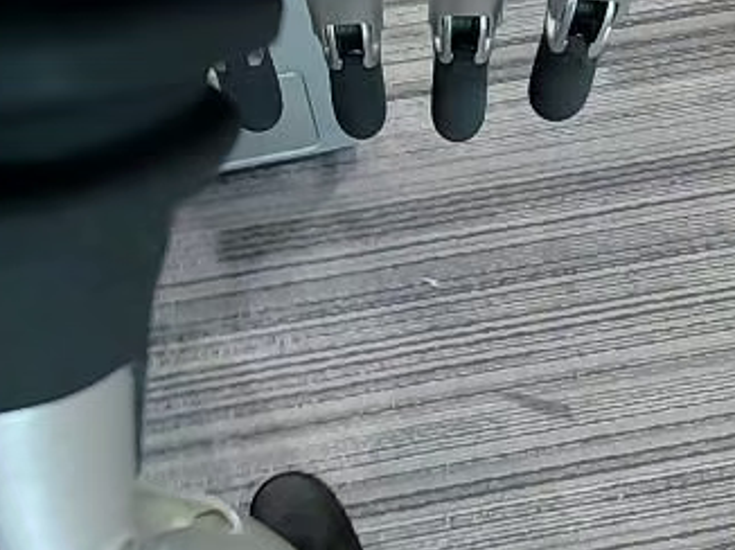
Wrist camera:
What's the depth to the surface at (621,300)? Round it. Spell it out. Fifty-two centimetres.
what is distance of the surface at (704,445) to the camera
Round it. Spell it out. Forty-eight centimetres.
Distance from the surface at (621,300) to the surface at (422,463)? Round it. Spell it out. Nineteen centimetres.
Camera distance of the surface at (627,213)? Round it. Spell it out. Fifty-four centimetres.
Tell me the distance from the viewpoint to the surface at (244,490). Round it. Spell it out. Forty-eight centimetres.
Based on this photo, what's the distance between the surface at (244,490) and the surface at (704,445)? Round it. Spell it out. Thirty-two centimetres.
How much distance separates the camera from the surface at (650,409)? Round it. Spell it out. Forty-nine centimetres.
how far is it the surface at (650,409) to the surface at (627,213)
Round it. Spell it out. Fifteen centimetres.
